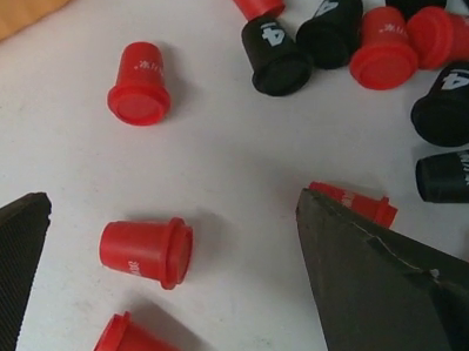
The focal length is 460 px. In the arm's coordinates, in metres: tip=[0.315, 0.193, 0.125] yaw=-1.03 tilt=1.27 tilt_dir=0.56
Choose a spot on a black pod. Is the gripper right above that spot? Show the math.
Black pod: pixel (282, 67)
Where the gripper would land: (175, 251)
Error right in the image ≈ 0.062 m
Error up in the image ≈ 0.101 m
Image right, in the arm's axes = (cos(yaw), sin(yaw)) = (cos(-1.03), sin(-1.03)) = (0.515, -0.857)
Image up, in the arm's axes = (-sin(yaw), cos(yaw)) = (0.857, 0.515)
Move = error right * image right + error up * image up = 0.062 * (0.515, -0.857) + 0.101 * (0.857, 0.515) = (0.118, -0.001) m
Target = tip + move = (0.315, 0.193) + (0.118, -0.001) = (0.433, 0.192) m
Length of the move = sqrt(0.118^2 + (-0.001)^2) = 0.118 m
Lined up (within 0.02 m)? 0.118 >= 0.02, so no
